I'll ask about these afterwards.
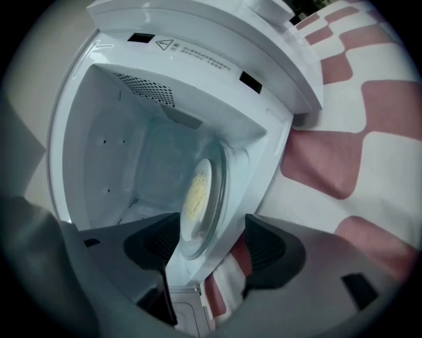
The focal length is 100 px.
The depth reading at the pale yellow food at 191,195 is eighteen centimetres.
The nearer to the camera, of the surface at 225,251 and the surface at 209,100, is the surface at 209,100.
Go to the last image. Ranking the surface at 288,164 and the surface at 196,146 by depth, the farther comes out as the surface at 196,146.
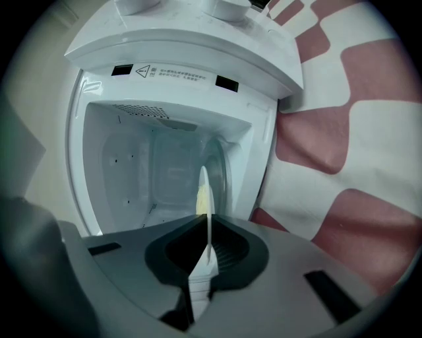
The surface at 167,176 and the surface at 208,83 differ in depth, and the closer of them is the surface at 208,83.
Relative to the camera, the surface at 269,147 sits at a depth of ten centimetres.
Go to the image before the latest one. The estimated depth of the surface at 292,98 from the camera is seven centimetres.
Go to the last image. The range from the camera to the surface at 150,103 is seven centimetres.
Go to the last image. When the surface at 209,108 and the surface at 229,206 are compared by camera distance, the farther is the surface at 229,206.
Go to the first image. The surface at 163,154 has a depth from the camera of thirty centimetres.
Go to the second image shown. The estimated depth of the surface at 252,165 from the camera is ten centimetres.
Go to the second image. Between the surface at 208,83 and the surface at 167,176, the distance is thirty-two centimetres.
